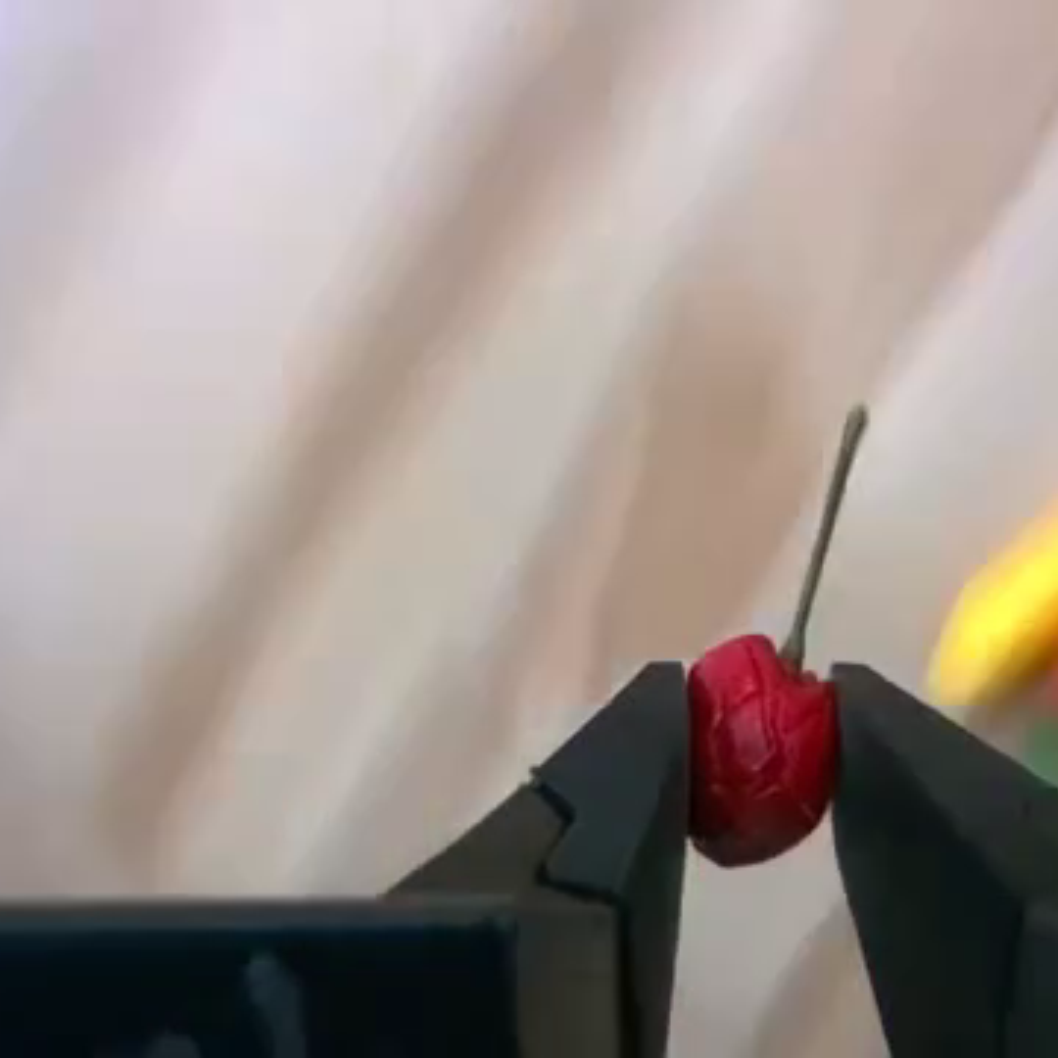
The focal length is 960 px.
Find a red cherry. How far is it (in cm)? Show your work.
Location: (765, 745)
Opposite edges: (762, 636), (762, 859)
Span in pixels = 859 - 636 = 223 px
Real span ~ 2.3 cm
Depth = focal length * real span / span in pixels = 960 * 2.3 / 223 = 9.9 cm
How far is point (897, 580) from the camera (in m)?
0.168
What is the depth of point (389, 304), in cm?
16.3
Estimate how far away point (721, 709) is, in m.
0.096
